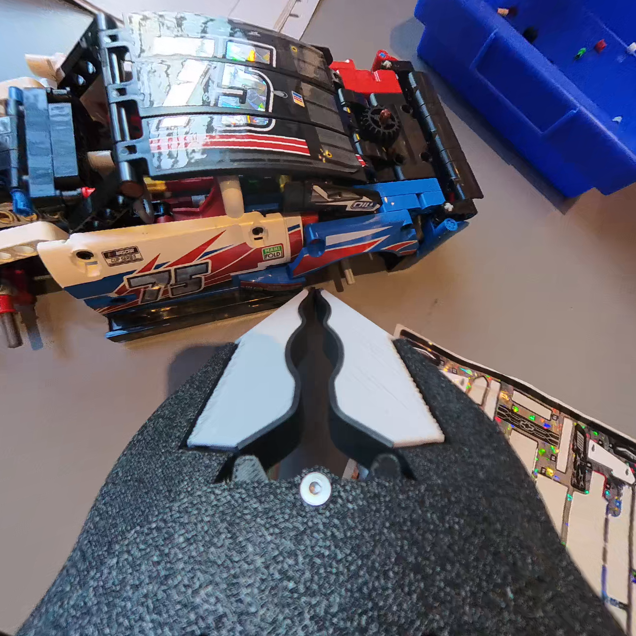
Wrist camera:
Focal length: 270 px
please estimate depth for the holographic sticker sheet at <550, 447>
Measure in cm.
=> Approximately 16.6 centimeters.
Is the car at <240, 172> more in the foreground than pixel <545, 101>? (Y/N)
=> Y.
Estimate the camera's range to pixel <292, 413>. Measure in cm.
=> Approximately 7.1 centimeters.
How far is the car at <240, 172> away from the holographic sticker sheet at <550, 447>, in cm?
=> Approximately 22.8 centimeters.
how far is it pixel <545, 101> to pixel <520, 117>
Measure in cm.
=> Approximately 1.7 centimeters.
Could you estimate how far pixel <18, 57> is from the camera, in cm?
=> Approximately 16.2 centimeters.
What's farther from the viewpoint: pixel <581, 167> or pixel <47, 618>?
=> Pixel <581, 167>.
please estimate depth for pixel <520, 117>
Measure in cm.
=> Approximately 20.1 centimeters.
